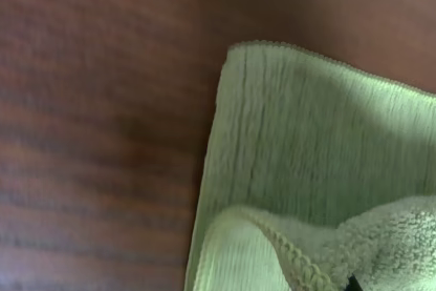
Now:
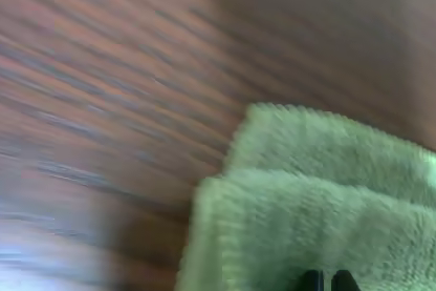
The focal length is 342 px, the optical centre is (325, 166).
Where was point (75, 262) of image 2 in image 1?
[32, 159]
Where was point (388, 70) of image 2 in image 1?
out of view
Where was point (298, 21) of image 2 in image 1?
out of view
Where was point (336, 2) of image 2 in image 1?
out of view
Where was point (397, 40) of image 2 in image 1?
out of view
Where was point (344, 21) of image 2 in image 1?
out of view
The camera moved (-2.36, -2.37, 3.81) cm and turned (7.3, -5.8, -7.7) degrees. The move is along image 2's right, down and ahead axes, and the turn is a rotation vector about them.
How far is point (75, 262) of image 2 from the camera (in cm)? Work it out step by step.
Same point in image 1: (32, 159)
Lens distortion: too large to triangulate
Estimated depth ~ 8.4 cm
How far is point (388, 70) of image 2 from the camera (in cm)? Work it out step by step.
Same point in image 1: out of view, so can't triangulate
Estimated depth ~ 12.8 cm
